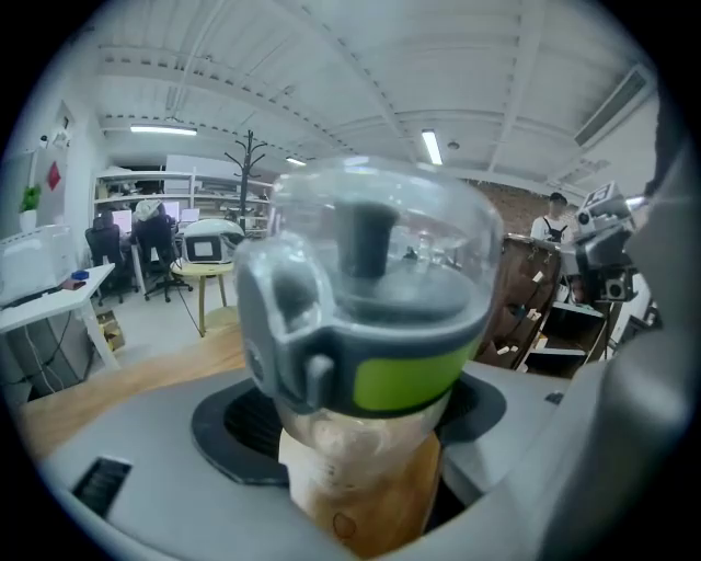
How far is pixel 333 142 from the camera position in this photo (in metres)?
2.958

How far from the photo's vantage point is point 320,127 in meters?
2.467

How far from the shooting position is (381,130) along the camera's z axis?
2428 millimetres

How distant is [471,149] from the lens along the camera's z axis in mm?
2291

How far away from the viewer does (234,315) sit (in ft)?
3.482

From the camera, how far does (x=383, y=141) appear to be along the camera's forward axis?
2.809 meters

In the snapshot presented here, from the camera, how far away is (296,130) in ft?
8.353
